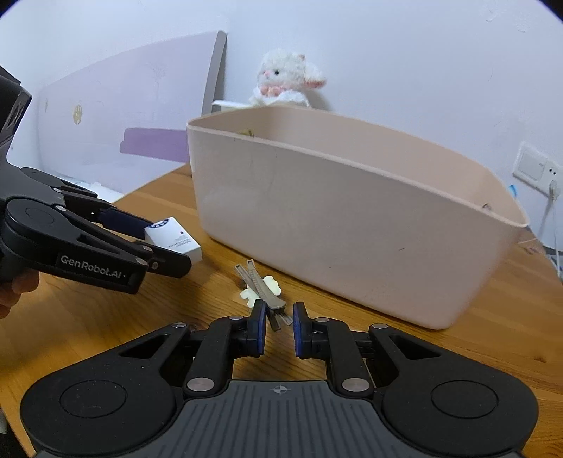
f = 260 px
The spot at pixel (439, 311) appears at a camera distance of 6.7 inches.
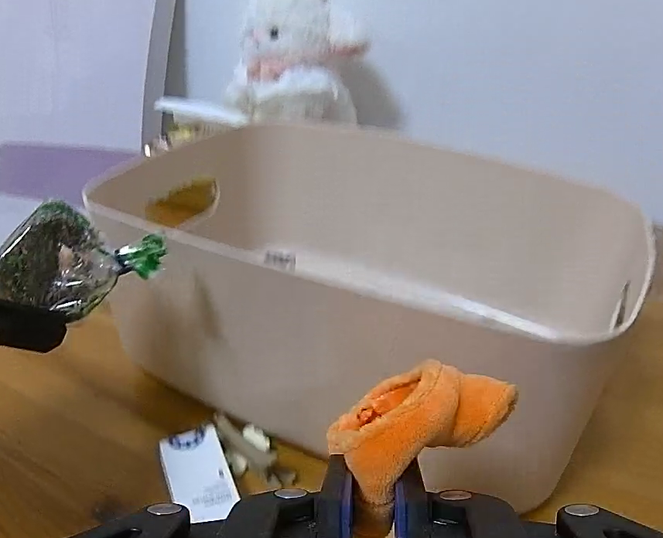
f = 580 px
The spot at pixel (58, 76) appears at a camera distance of 29.6 inches.
